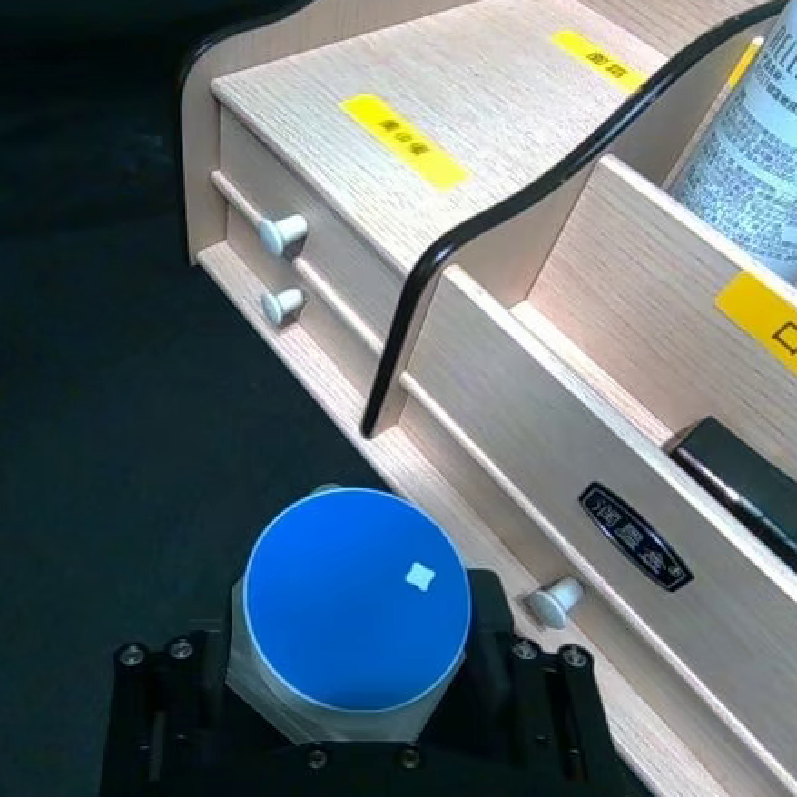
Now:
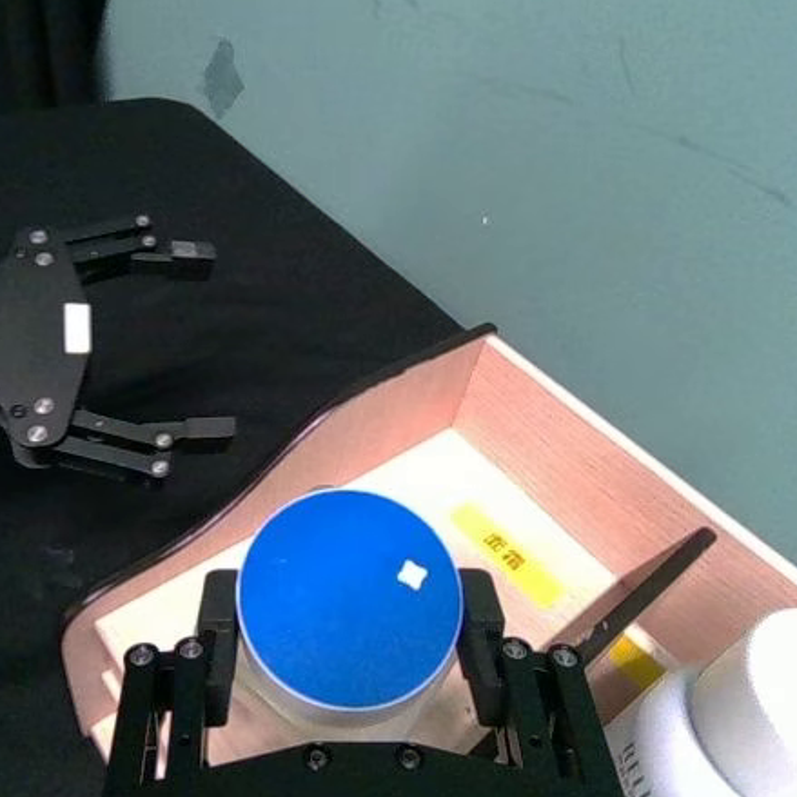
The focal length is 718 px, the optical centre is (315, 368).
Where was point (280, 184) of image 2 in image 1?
out of view
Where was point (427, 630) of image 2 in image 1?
on the gripper
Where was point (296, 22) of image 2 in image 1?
out of view
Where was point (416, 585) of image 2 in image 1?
moved
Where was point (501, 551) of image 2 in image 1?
[604, 64]
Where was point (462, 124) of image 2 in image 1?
out of view
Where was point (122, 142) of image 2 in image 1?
out of view
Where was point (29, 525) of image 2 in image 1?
[117, 116]
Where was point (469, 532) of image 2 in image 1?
[573, 52]
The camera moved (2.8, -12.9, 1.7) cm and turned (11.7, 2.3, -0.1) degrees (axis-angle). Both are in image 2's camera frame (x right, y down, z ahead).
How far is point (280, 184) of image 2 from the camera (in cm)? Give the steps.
In image 1: out of view, so can't triangulate
Estimated depth ≈ 64.6 cm
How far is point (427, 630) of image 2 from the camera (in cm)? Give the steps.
In image 1: it moves with the camera, so can't triangulate
Estimated depth ≈ 14.3 cm
